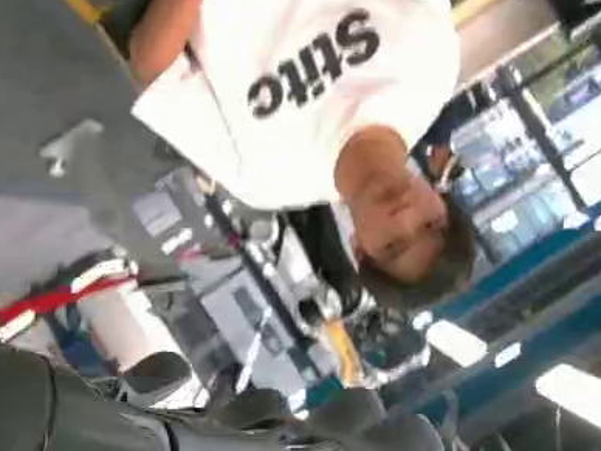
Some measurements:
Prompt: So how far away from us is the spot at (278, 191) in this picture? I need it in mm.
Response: Relative to the camera, the spot at (278, 191) sits at a depth of 1144 millimetres.

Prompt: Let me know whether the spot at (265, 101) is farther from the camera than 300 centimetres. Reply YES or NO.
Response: NO

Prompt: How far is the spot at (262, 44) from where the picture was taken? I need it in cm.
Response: The depth of the spot at (262, 44) is 103.5 centimetres.

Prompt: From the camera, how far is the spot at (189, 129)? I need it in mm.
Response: The spot at (189, 129) has a depth from the camera of 1101 millimetres.

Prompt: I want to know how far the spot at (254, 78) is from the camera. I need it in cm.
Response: The spot at (254, 78) appears at a camera distance of 105.5 centimetres.

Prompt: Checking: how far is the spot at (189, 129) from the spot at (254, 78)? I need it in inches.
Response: The spot at (189, 129) and the spot at (254, 78) sit about 5.5 inches from each other.

